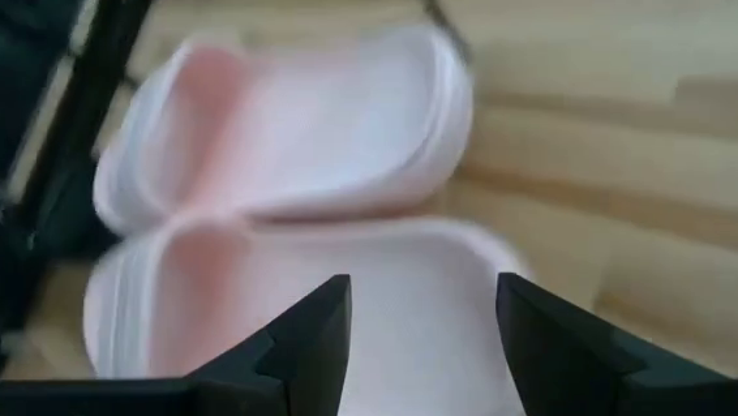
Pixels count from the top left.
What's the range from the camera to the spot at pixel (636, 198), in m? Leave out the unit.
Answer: 0.181
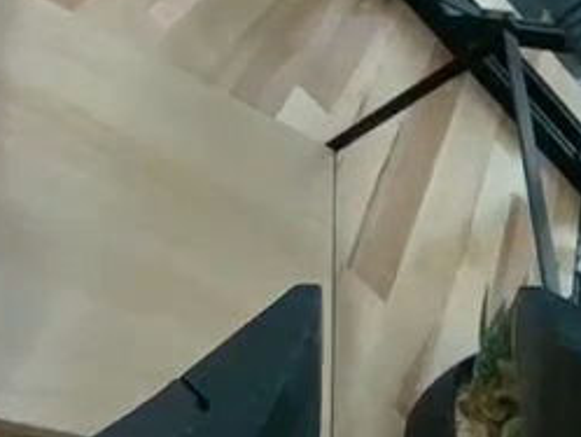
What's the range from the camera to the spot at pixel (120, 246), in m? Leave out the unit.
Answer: 0.337
